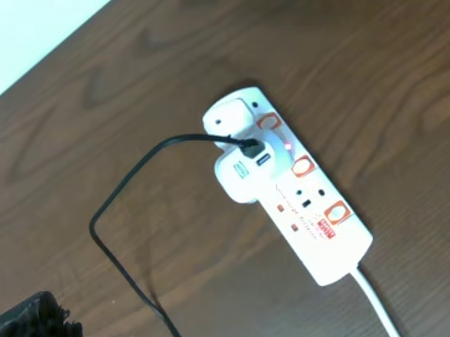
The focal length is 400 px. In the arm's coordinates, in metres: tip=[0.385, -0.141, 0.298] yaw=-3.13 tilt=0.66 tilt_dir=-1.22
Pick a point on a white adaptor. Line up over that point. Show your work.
White adaptor: at (274, 174)
Going straight down, the gripper lands at: (329, 262)
Offset right in the image ≈ -0.044 m
Offset up in the image ≈ 0.076 m
Image right, in the arm's axes = (cos(yaw), sin(yaw)) = (cos(-3.13), sin(-3.13)) = (-1.000, -0.012)
Image up, in the arm's axes = (-sin(yaw), cos(yaw)) = (0.012, -1.000)
Move = offset right * image right + offset up * image up = -0.044 * (-1.000, -0.012) + 0.076 * (0.012, -1.000) = (0.045, -0.075) m
Target = tip + move = (0.385, -0.141) + (0.045, -0.075) = (0.430, -0.216) m
Length of the move = sqrt(0.045^2 + (-0.075)^2) = 0.087 m
Lined up to begin with (within 0.02 m)? 0.087 >= 0.02, so no
